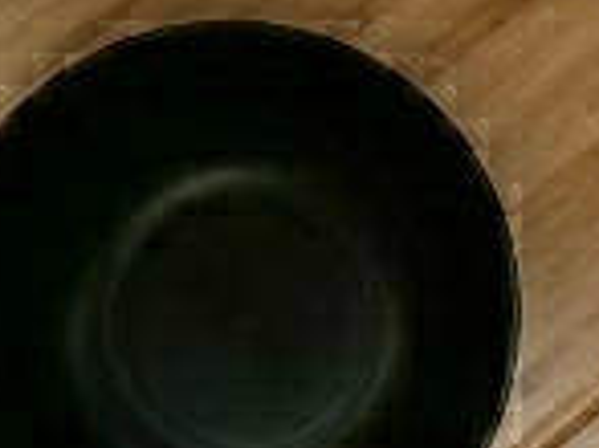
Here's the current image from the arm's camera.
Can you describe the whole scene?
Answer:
A round, black, bowl-like object fills most of the view, with a faint lighter ring visible inside it. It sits on a brown wood-look surface, and its left and bottom parts run out of the frame. The picture is rather blurry and blocky.
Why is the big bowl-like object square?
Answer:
It isn't square; it's round.
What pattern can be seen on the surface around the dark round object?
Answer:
The surface has a streaky wood grain pattern in light and darker brown.
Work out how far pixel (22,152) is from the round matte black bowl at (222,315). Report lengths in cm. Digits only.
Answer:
8.6
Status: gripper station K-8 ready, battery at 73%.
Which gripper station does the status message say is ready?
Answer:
The status message says gripper station K-8 is ready.
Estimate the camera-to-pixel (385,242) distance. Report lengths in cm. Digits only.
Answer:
41.2
